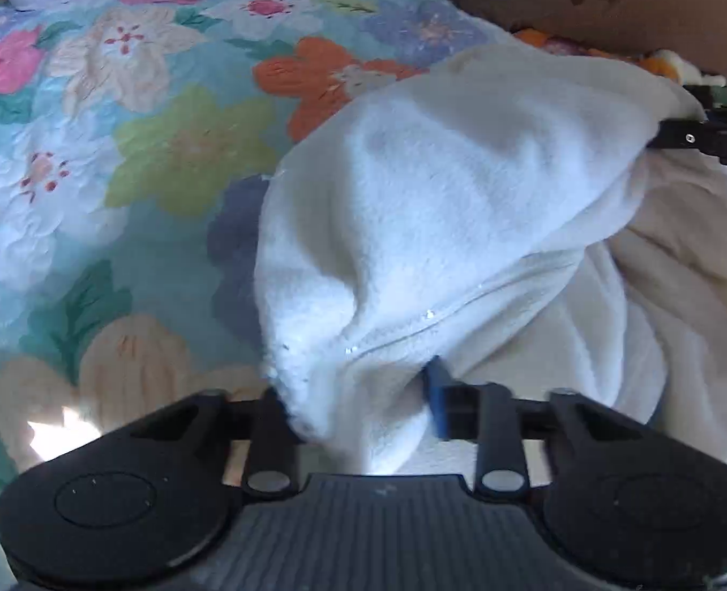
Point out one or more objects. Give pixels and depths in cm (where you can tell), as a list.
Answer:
- white fleece garment [432, 220]
- floral quilt [110, 166]: 20.9 cm

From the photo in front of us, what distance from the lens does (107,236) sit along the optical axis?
0.189m

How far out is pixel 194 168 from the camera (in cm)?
22.3

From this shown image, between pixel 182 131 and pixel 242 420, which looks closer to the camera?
pixel 242 420

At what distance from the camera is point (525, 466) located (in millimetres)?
64

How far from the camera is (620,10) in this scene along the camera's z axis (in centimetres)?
37.8

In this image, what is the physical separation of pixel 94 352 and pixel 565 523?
0.182 metres

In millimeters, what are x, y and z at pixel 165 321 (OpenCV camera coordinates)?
(-94, 13, 175)

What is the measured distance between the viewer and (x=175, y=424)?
0.263ft

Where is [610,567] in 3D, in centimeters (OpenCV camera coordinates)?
(3.3, 3.9, 3.8)

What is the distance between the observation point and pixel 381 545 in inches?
1.93

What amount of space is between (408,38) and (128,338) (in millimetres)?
372

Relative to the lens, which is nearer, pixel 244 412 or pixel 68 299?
pixel 244 412

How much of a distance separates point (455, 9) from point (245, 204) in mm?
405

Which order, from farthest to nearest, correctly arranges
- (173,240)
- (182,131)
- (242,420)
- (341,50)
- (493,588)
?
(341,50)
(182,131)
(173,240)
(242,420)
(493,588)

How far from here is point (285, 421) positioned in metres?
0.081

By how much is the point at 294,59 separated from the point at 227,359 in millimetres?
254

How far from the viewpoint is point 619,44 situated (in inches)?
16.79
